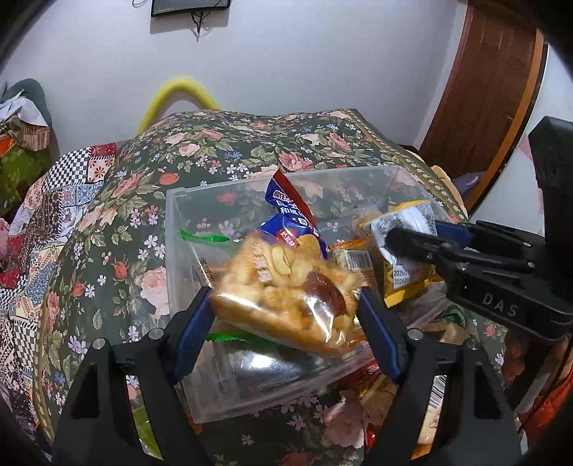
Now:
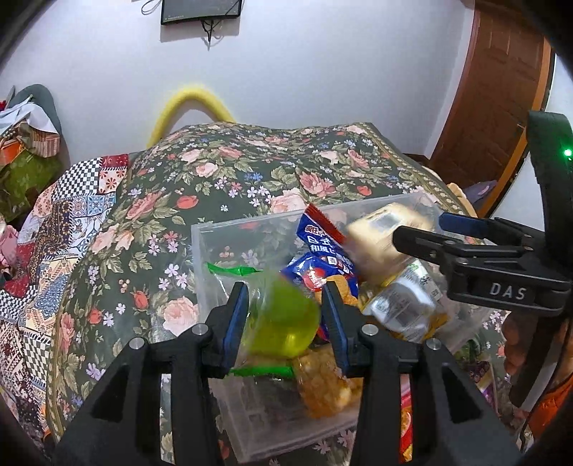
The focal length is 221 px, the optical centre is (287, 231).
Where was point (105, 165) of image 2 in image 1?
[93, 155]
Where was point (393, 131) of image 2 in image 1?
[381, 121]
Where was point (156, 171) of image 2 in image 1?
[141, 154]
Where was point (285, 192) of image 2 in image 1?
[263, 168]
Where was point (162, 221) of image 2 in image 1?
[144, 196]
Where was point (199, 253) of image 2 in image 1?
[172, 217]
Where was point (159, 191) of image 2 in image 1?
[143, 171]
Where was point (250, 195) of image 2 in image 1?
[229, 172]
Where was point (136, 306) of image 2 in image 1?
[116, 277]
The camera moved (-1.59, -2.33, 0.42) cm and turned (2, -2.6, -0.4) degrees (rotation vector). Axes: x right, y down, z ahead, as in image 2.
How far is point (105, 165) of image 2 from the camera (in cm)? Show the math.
Same point in image 1: (93, 155)
Lens distortion: too large to triangulate
Depth ≈ 50.5 cm
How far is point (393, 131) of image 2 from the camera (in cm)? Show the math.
Same point in image 1: (381, 121)
Lens distortion: too large to triangulate
Depth ≈ 156.7 cm
